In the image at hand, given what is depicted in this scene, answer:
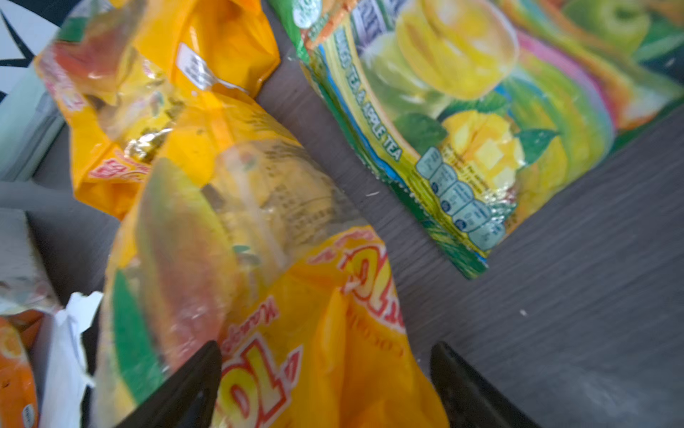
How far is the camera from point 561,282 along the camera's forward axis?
96mm

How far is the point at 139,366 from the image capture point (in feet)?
0.319

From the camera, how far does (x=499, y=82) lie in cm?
8.4

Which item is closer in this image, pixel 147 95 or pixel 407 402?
pixel 407 402

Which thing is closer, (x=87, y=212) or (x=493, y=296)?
(x=493, y=296)

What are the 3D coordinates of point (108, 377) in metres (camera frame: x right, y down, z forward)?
(-0.095, 0.066, 0.103)

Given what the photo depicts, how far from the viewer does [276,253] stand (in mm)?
87

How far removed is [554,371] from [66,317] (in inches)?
12.84

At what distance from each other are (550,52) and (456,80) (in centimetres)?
2.8

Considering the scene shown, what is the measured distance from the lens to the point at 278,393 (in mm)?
74

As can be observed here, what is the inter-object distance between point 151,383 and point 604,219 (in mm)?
188

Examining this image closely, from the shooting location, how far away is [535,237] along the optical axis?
101 millimetres

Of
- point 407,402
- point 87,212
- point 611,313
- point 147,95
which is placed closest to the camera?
point 407,402

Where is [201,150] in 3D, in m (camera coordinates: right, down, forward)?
(-0.053, -0.026, 0.101)

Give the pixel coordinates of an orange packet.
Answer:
(14, 366)

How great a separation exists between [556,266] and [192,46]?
19.6cm

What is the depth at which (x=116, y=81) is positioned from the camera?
14.1 cm

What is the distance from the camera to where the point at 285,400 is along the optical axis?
0.073m
